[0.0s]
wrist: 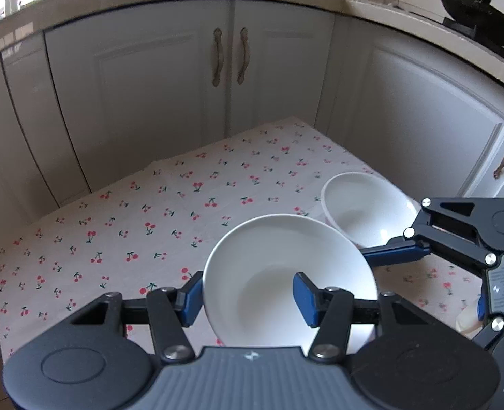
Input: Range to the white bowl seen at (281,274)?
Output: Approximately 0.183m.
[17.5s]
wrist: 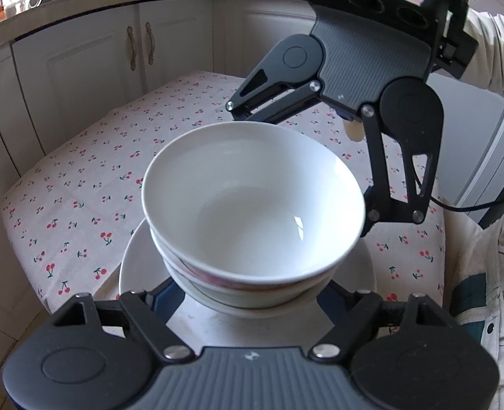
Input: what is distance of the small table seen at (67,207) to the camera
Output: Approximately 0.274m.
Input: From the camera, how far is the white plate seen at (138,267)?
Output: Approximately 0.193m.
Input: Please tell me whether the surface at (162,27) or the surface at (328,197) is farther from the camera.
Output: The surface at (162,27).
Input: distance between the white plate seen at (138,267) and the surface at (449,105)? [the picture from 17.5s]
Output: Approximately 0.945m.
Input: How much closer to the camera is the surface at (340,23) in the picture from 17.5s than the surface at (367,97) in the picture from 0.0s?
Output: 0.548m.
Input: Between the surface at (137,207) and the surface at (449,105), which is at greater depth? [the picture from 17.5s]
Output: The surface at (449,105).
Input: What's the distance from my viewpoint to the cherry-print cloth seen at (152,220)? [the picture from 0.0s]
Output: Approximately 0.280m.
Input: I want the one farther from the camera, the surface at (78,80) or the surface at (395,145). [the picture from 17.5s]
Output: The surface at (78,80).
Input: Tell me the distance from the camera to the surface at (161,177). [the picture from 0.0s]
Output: Approximately 0.324m.
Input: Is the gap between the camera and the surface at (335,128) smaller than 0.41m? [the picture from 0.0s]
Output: No.
